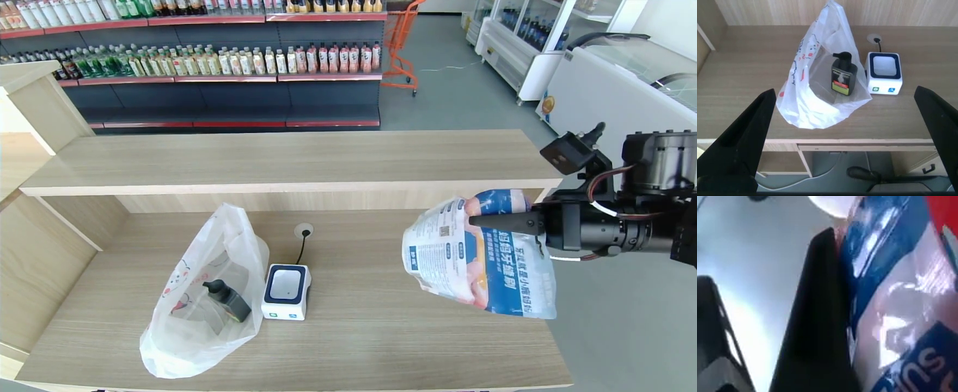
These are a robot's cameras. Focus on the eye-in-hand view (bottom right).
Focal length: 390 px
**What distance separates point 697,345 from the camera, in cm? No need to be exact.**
62

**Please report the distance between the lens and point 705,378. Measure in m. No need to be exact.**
0.56

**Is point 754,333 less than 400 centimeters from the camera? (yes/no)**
Yes.

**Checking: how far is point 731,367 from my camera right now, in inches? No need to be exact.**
22

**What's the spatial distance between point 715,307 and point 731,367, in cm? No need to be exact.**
14

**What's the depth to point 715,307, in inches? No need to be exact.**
26

